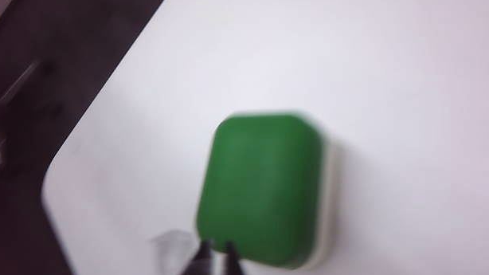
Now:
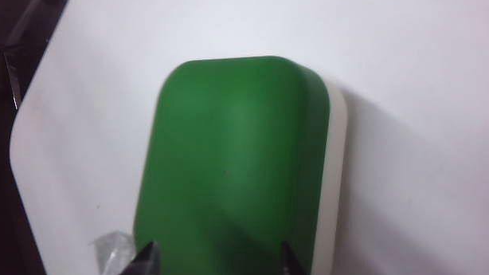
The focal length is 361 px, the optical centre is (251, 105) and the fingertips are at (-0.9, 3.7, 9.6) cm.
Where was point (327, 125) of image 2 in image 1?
[326, 158]
